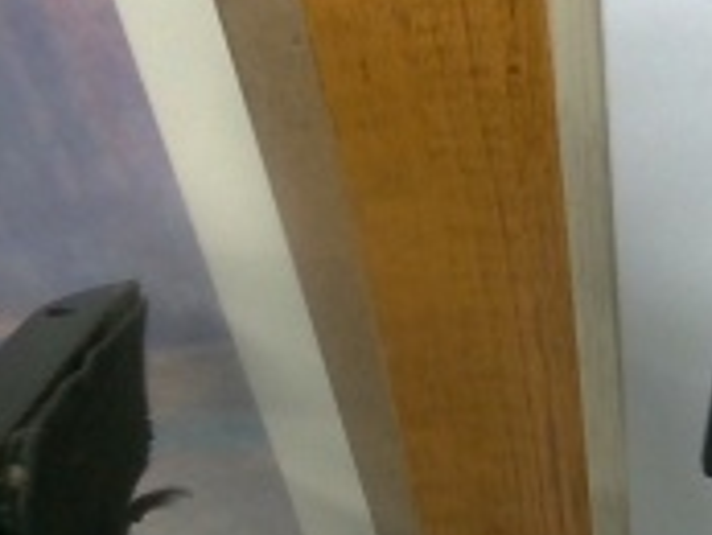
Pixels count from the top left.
Range to the spot at pixel (611,22) (inches)? Round it.
10
Range to the spot at pixel (644,179) (inches)? Round it.
8
Range to the spot at pixel (528,421) (inches)? Round it.
3
Range to the spot at pixel (487,417) (inches)? Round it.
3
Range to the spot at pixel (681,257) (inches)? Round it.
8
Range to the spot at pixel (693,26) (inches)? Round it.
9
What's the depth of the spot at pixel (483,475) in this frame (inches)? Round it.
3
Distance between the spot at pixel (681,257) and the spot at pixel (693,26) please
(in inches) Round it.
3
